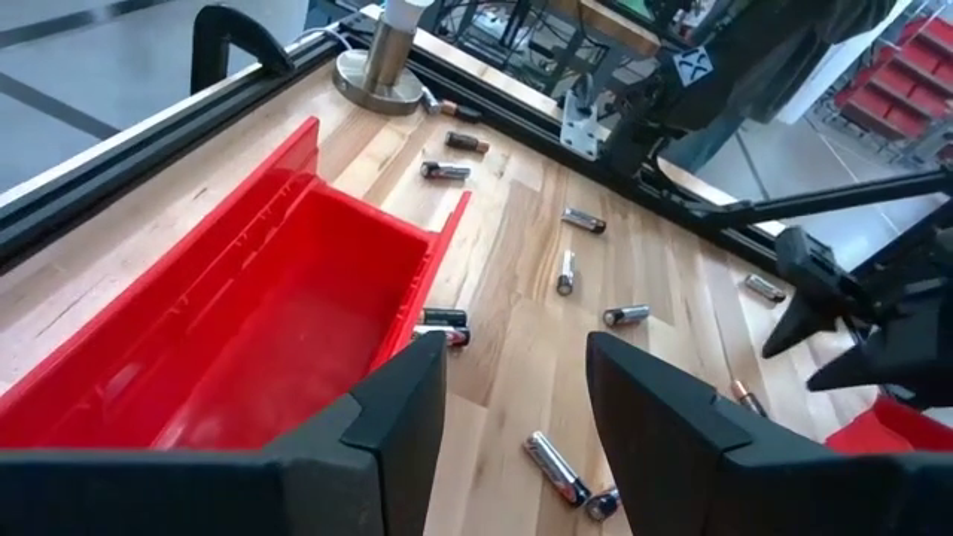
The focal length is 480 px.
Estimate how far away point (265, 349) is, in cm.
28.2
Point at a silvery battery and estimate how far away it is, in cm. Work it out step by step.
Pixel: (538, 445)
Edges: (528, 436), (584, 502)
Size in pixels = sqrt((584 - 528)**2 + (502 - 436)**2) = 87 px
True size ~ 5.0 cm
Depth = focal length * true size / size in pixels = 480 * 5.0 / 87 = 27.6 cm
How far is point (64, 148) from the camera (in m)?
1.385
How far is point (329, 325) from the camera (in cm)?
31.1
